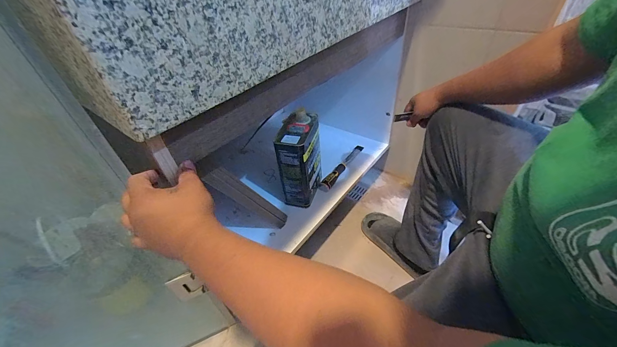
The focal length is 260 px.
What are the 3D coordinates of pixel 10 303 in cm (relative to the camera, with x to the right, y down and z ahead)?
(-79.2, 34.6, 69.0)

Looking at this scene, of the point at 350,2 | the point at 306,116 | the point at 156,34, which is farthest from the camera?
the point at 306,116

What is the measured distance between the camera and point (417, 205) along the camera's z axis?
28.42 inches

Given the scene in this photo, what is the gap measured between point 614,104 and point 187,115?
397 millimetres

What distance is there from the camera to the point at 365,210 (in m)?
1.030

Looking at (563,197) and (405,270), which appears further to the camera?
(405,270)

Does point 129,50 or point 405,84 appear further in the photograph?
point 405,84

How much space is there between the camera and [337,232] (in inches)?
38.04

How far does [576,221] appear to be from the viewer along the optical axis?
0.178 m

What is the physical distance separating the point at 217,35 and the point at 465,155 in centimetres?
46.9

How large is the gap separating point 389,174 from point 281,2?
94.0 centimetres

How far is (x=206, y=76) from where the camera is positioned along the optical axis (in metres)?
0.307

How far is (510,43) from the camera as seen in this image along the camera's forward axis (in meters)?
0.661

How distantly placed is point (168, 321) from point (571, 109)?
1131 millimetres

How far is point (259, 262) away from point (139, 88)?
0.207m

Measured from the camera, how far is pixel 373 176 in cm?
114.0

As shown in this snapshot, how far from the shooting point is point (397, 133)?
1.104 m

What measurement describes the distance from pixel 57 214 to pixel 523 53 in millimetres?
1214

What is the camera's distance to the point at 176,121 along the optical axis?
298 mm

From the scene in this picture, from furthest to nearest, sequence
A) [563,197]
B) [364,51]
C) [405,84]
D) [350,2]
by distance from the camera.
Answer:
[405,84]
[364,51]
[350,2]
[563,197]

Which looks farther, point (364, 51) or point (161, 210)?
point (364, 51)

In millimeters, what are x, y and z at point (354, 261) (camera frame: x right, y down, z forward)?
(154, 294, 870)

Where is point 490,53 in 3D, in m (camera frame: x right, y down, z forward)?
(0.494, -0.327, 0.705)
